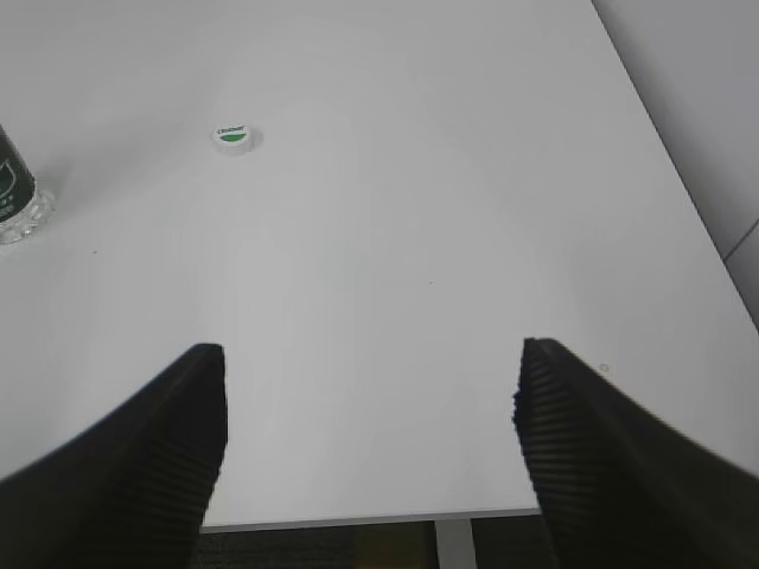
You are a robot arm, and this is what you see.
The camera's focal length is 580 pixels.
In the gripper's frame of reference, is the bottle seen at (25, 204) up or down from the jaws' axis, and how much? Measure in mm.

Down 60 millimeters

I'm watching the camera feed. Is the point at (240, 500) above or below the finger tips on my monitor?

Below

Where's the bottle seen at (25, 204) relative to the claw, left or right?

Left

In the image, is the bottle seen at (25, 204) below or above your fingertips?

Above

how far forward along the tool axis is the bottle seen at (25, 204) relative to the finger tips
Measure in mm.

Approx. 298 millimeters

